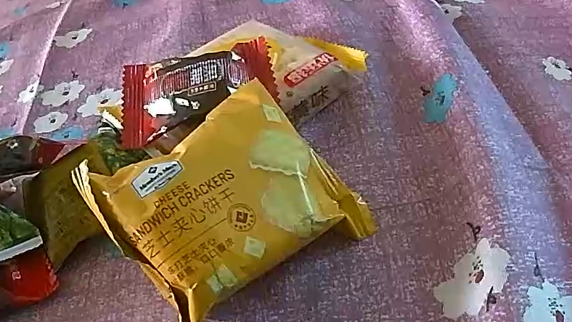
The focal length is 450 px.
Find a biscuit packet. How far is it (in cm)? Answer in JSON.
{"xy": [210, 214], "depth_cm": 12.2}
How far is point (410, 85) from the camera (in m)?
0.189
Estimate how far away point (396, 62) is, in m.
0.201
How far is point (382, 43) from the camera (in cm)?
21.3
